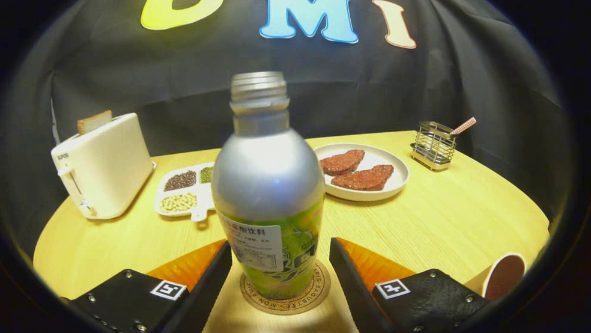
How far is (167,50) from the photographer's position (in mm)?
364

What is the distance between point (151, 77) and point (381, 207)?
639 millimetres

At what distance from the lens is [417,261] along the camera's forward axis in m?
0.161

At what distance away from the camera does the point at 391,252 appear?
7.07 inches

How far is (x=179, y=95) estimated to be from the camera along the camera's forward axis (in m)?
0.440

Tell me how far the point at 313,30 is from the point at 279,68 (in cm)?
19.1

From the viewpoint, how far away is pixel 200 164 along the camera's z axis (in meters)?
0.417

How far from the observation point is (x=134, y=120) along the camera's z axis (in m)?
0.277

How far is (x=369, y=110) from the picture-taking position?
64.2cm

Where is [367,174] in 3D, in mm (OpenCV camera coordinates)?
(119, 15, 310)

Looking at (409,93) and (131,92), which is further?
(409,93)

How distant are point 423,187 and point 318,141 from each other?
309 mm

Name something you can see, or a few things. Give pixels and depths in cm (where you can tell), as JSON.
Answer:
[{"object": "round cork coaster", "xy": [285, 306], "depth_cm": 12.0}, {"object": "white plate", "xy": [399, 183]}, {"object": "wire holder", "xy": [434, 145]}, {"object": "cream toaster", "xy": [102, 166]}, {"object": "paper cup", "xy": [503, 276]}, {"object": "silver bottle", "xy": [268, 183], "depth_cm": 7.5}]

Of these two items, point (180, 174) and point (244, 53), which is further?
point (244, 53)

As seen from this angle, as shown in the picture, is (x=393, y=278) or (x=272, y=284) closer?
(x=393, y=278)

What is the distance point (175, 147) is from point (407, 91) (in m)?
0.873

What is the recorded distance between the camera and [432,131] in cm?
37.4

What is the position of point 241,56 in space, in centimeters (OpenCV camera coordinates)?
(-14.2, -34.8, 44.6)
